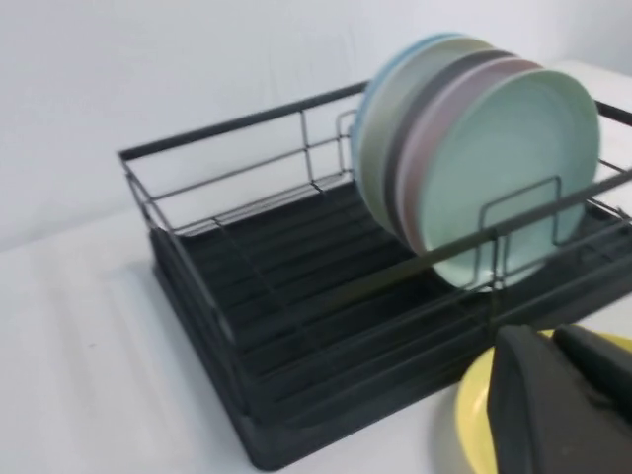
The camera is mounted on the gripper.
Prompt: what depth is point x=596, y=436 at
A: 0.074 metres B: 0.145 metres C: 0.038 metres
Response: A

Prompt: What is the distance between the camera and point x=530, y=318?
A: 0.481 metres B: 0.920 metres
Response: A

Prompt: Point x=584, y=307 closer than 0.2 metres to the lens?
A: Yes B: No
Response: B

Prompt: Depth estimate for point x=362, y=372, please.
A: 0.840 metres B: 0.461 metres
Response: B

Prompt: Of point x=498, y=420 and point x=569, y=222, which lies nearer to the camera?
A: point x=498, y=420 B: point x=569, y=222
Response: A

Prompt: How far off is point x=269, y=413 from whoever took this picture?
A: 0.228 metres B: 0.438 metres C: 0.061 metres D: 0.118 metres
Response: B

